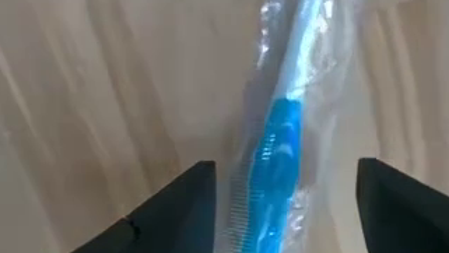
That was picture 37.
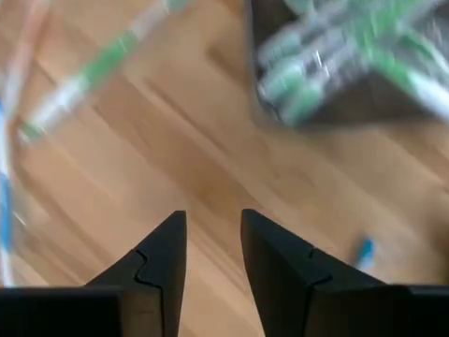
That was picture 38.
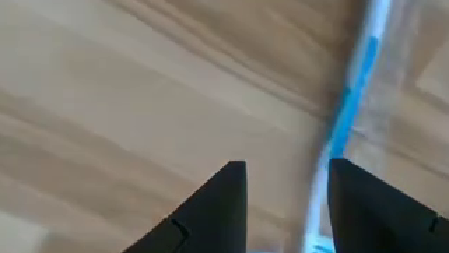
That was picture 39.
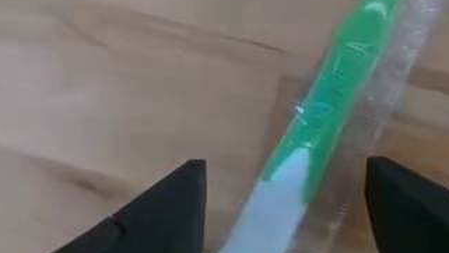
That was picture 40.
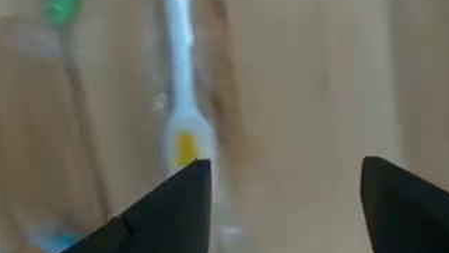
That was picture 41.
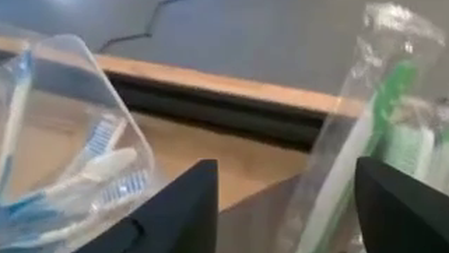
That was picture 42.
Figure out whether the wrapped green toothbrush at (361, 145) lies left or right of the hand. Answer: Right.
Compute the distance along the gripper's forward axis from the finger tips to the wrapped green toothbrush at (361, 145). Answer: 48 millimetres.
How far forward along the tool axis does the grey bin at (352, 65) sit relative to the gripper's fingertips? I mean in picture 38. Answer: 96 millimetres.
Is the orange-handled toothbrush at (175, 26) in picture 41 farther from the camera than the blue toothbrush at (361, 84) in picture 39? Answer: No.
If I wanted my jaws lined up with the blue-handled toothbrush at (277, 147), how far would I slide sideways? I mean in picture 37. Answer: Left 4 millimetres.
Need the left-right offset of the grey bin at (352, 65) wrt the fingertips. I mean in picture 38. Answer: Right 88 millimetres.
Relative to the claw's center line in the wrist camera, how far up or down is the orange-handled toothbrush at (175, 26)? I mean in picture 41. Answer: Up 28 millimetres.
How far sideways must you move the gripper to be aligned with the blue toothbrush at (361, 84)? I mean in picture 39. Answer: Right 35 millimetres.
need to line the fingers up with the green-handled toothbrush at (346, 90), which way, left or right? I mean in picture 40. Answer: Right.
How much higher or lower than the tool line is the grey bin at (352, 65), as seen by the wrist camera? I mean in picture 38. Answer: Up 50 millimetres.
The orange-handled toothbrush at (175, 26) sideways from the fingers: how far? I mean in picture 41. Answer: Left 33 millimetres.
